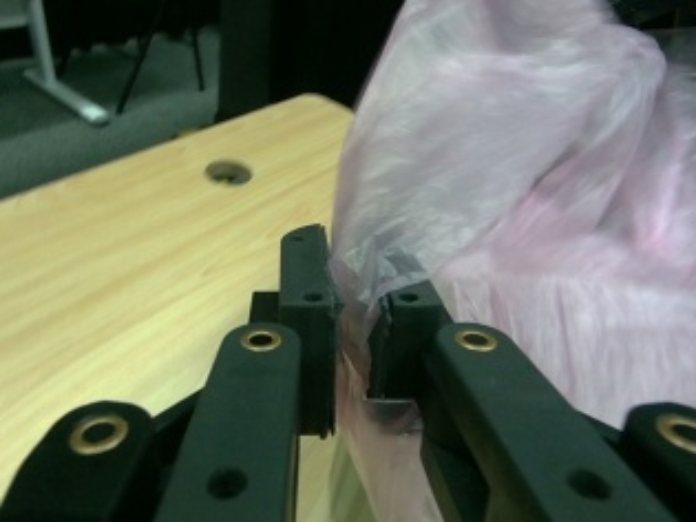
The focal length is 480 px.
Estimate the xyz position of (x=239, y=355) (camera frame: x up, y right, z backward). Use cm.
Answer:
(-1.4, -1.6, -6.8)

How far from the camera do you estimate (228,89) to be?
1520 mm

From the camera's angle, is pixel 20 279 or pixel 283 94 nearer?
pixel 20 279

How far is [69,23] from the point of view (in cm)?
185.0

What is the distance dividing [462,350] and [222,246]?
0.359 metres

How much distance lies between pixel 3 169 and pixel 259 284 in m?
1.422

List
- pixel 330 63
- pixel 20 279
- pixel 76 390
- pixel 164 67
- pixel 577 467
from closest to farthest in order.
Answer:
1. pixel 577 467
2. pixel 76 390
3. pixel 20 279
4. pixel 330 63
5. pixel 164 67

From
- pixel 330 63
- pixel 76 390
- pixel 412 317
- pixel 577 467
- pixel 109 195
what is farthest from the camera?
pixel 330 63

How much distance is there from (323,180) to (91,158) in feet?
4.255

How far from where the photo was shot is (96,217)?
0.396 metres

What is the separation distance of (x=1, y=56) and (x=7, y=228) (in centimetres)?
195.2

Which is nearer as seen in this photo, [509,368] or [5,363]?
[509,368]

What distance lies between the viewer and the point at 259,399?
0.060 metres

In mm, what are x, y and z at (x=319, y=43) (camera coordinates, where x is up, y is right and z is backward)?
(647, -88, -1414)

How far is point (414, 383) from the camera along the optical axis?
0.083 meters

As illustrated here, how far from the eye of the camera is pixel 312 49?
1.440 metres

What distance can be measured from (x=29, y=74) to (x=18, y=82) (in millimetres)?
57

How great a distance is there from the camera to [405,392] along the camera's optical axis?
3.30 inches

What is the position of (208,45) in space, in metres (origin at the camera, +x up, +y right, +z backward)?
(1.090, -0.706, -2.346)

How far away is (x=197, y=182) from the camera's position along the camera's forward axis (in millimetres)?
467

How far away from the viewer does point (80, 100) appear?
1.670 metres

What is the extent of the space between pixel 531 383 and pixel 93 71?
232.0cm

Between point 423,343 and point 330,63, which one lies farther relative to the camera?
point 330,63
